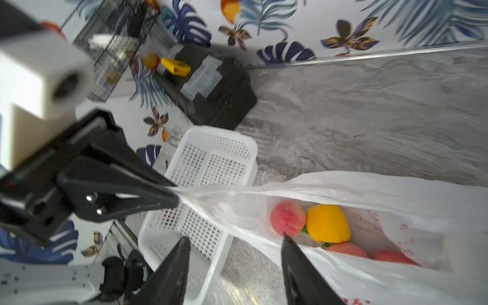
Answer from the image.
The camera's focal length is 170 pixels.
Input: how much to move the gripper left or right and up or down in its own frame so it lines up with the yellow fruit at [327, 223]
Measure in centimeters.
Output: right 16.4, then down 16.3
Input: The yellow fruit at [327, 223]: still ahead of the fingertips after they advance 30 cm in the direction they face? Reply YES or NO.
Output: NO
